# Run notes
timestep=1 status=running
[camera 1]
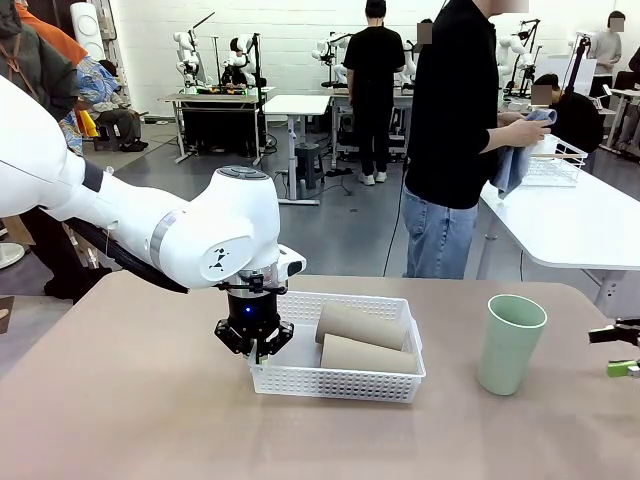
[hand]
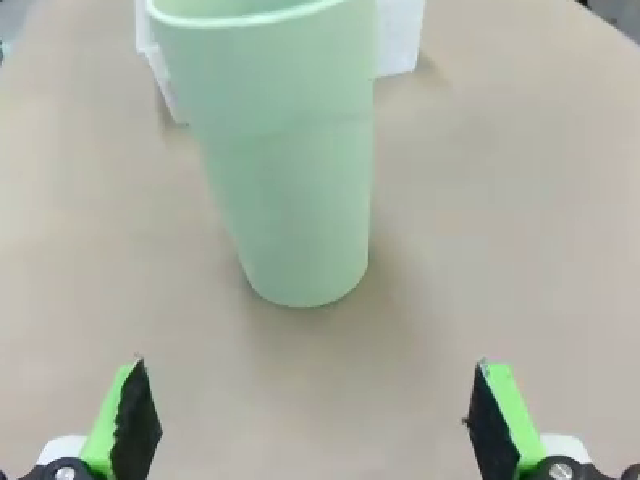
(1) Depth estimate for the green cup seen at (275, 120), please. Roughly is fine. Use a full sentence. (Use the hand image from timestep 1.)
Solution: The green cup seen at (275, 120) sits 0.20 m from the camera.
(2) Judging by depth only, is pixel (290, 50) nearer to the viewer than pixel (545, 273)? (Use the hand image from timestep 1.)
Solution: Yes
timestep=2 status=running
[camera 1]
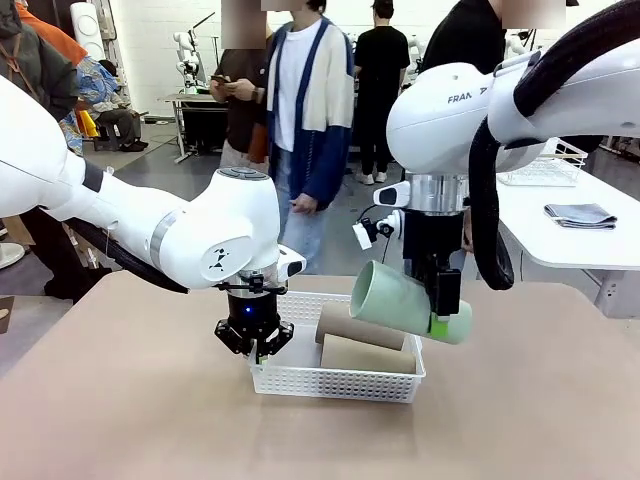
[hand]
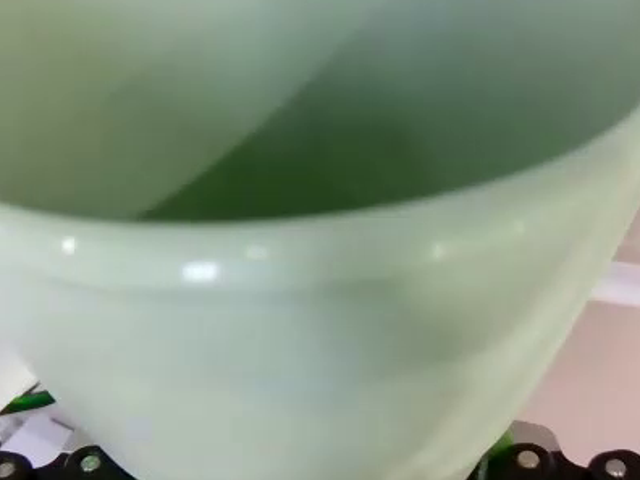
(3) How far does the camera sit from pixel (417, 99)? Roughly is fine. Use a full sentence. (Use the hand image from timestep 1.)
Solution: Pixel (417, 99) is at a depth of 0.41 m.
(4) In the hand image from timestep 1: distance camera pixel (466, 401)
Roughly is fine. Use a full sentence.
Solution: The estimated depth of pixel (466, 401) from the camera is 0.25 m.
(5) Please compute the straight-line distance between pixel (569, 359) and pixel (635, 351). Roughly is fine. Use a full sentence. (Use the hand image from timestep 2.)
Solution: The direct distance between pixel (569, 359) and pixel (635, 351) works out to 0.04 m.
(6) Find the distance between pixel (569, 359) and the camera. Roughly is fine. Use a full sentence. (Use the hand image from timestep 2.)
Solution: Pixel (569, 359) sits 0.32 m from the camera.
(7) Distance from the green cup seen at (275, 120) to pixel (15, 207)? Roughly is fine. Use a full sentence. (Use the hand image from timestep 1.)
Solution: A string stretched from pixel (15, 207) to the green cup seen at (275, 120) would measure 0.27 m.
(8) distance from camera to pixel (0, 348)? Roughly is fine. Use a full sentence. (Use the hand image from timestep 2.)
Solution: The camera sees pixel (0, 348) at a depth of 0.49 m.
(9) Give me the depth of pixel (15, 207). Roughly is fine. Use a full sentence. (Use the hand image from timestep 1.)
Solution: The camera sees pixel (15, 207) at a depth of 0.38 m.
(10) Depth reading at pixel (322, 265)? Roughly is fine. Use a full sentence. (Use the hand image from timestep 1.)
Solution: From the lens, pixel (322, 265) is about 0.27 m away.
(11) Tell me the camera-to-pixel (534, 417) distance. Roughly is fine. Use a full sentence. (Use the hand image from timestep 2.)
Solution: The distance from the camera to pixel (534, 417) is 0.34 m.
